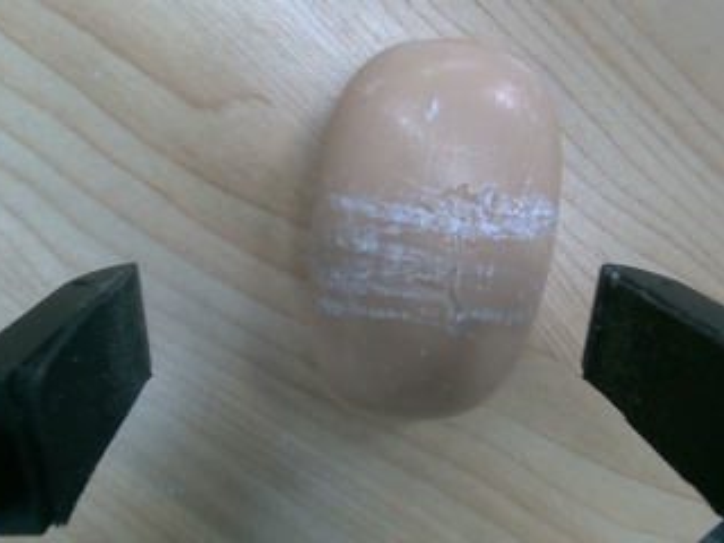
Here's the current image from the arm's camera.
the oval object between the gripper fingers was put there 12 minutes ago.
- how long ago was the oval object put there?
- it was put there 12 minutes ago.
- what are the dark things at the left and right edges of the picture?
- they look like the black fingers of the gripper.
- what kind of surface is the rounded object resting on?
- it's resting on a light surface with a wood-grain pattern.
- dist pixel (96, 254) to the peach oval soap bar at (435, 227), in cm?
- A string stretched from pixel (96, 254) to the peach oval soap bar at (435, 227) would measure 8.8 cm.
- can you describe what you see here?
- a smooth, peach-coloured oval object with rough whitish scuff marks across its middle sits on a light wood-grain surface, with a black gripper finger on each side.
- Compute the norm of the vector from pixel (392, 311) to pixel (437, 460). [cm]
- The direct distance between pixel (392, 311) and pixel (437, 460) works out to 6.6 cm.
- Give the depth of pixel (392, 311) relative to the camera. [cm]
- In this image, the depth of pixel (392, 311) is roughly 11.2 cm.
- Tell me the distance from the viewpoint to the peach oval soap bar at (435, 227). [cm]
- The peach oval soap bar at (435, 227) is at a depth of 10.8 cm.
